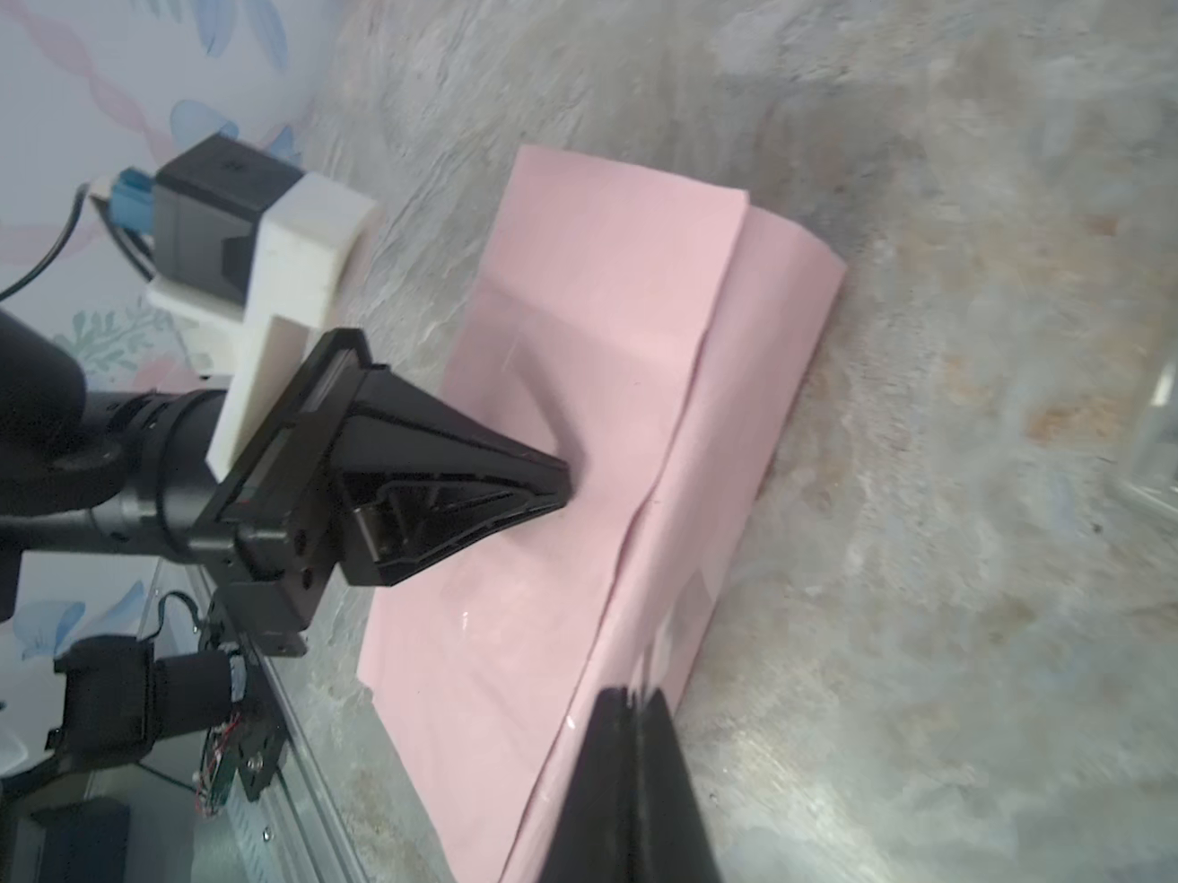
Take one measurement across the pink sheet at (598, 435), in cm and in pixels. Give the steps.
True span ≈ 26.1 cm
Endpoints: (445, 850), (693, 181)
Span in the image = √((693 - 445)² + (850 - 181)²) = 713 px
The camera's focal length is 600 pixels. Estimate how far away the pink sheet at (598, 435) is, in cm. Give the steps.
Depth = focal length · true span / span in the image = 600 · 26.1 / 713 = 22.0 cm
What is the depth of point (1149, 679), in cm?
17.6
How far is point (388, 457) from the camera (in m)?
0.199
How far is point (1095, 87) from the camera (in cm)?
20.5
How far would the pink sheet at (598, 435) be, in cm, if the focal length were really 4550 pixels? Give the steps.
Depth = focal length · true span / span in the image = 4550 · 26.1 / 713 = 166.6 cm
